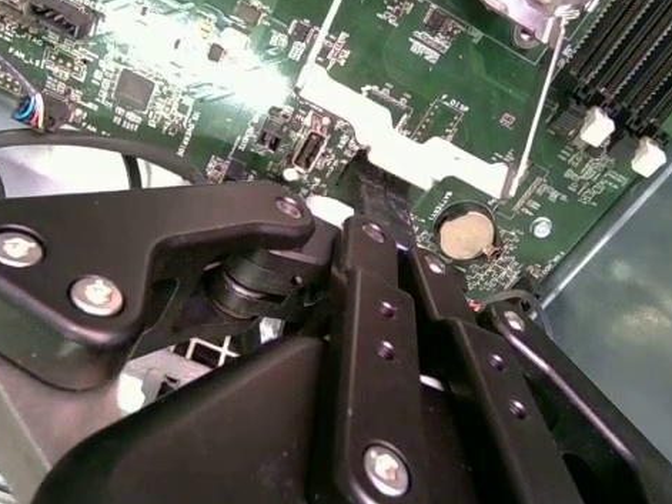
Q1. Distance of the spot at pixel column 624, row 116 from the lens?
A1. around 17.0 cm

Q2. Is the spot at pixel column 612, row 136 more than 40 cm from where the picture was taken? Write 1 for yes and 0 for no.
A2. 0

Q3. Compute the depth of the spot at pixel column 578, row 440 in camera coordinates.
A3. around 10.3 cm

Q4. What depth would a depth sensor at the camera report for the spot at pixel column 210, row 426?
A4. around 6.6 cm

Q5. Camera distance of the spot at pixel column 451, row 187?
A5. around 19.7 cm

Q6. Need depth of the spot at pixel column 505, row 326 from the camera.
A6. around 11.9 cm

